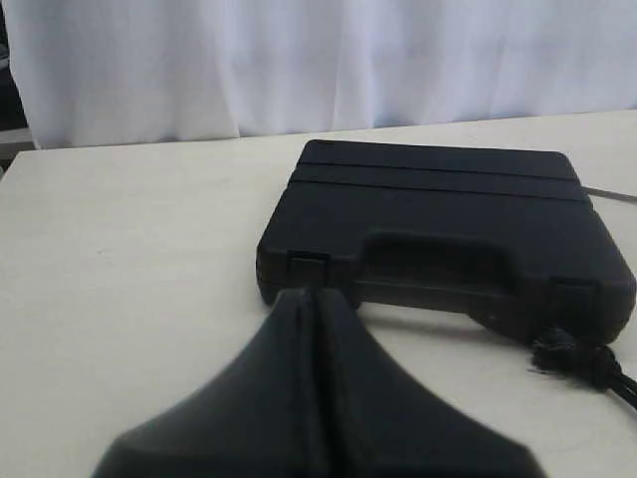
<question>Which is at a greater distance from the camera, the case at pixel (x=448, y=213) or the point at (x=594, y=258)? Answer in a sentence.</question>
<answer>I think the case at pixel (x=448, y=213).</answer>
<question>Is it more than 10 centimeters from the camera to the knot at pixel (x=567, y=357)?</question>
<answer>yep</answer>
<question>How far is the case at pixel (x=448, y=213) away from the knot at pixel (x=567, y=357)? Answer in cm. Tell me briefly.</question>
<answer>About 13.4 centimeters.</answer>
<question>So which is further, the point at (x=71, y=283) or the point at (x=612, y=127)? Answer in a sentence.</question>
<answer>The point at (x=612, y=127) is farther.</answer>
<question>Which is at less depth: the point at (x=290, y=57) or the point at (x=44, y=280)? Answer in a sentence.</question>
<answer>The closer one is the point at (x=44, y=280).</answer>
<question>I'm checking: the point at (x=382, y=29) further than 40 centimeters from the camera?</question>
<answer>yep</answer>
<question>Guess how far the point at (x=225, y=172) is from the lens. Answer in cm. Tell me briefly.</question>
<answer>About 60.6 centimeters.</answer>
